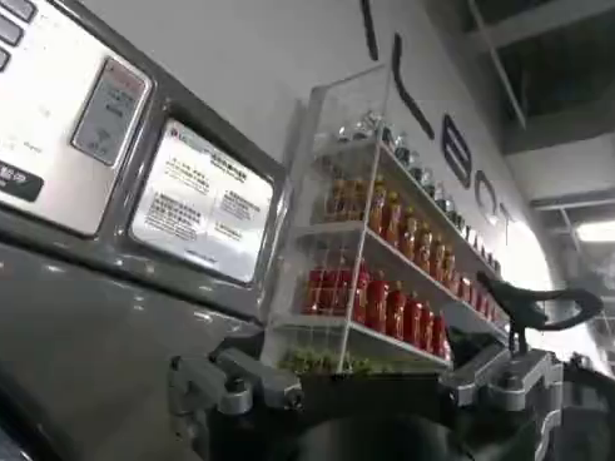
**Please report the distance between the lens and pixel x=153, y=239. Report lengths in cm.**
about 23.9 cm

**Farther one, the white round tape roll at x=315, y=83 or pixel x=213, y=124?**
I can't answer that: there isn't a white round tape roll in the photo.

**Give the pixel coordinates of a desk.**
I can't see the desk here.

**Give a pixel on a silver control panel, and its distance along the optical axis in cm.**
x=21, y=113, 19.5 cm

**How far from the camera would you say pixel x=256, y=302 is in cm?**
about 29.4 cm

